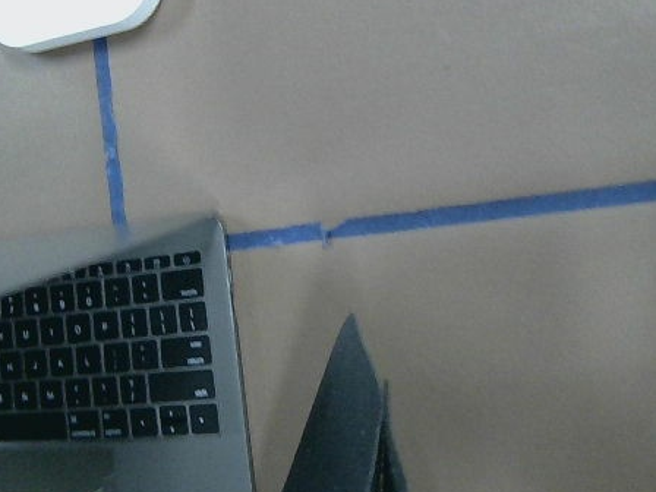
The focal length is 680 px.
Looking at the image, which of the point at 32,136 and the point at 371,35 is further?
the point at 32,136

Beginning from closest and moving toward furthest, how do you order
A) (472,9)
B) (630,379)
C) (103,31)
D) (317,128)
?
(630,379), (472,9), (317,128), (103,31)

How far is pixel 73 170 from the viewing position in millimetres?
411

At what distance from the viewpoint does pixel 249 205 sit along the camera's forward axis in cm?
37.5

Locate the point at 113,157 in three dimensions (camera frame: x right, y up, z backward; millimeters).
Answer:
(-128, 53, -402)

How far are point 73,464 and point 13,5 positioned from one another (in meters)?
0.279

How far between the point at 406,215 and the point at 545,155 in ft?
0.241

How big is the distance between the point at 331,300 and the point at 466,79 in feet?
0.436

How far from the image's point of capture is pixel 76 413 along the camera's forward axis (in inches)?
15.90

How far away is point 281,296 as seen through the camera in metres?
0.369

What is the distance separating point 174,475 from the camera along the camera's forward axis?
385 millimetres

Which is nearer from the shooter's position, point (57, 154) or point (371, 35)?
point (371, 35)

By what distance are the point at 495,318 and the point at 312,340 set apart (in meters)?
0.097

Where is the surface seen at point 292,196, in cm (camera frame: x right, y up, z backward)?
(-2.0, 2.7, -36.7)

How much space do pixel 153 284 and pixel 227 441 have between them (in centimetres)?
9.7

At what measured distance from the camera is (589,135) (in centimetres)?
32.0

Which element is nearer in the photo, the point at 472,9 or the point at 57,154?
the point at 472,9

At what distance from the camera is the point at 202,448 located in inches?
14.95

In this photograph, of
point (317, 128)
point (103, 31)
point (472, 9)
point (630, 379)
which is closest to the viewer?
point (630, 379)

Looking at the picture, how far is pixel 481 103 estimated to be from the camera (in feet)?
1.100

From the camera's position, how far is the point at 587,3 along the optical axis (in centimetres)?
32.1

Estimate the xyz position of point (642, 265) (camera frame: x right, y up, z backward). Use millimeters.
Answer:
(145, -9, -313)

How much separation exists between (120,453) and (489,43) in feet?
1.000
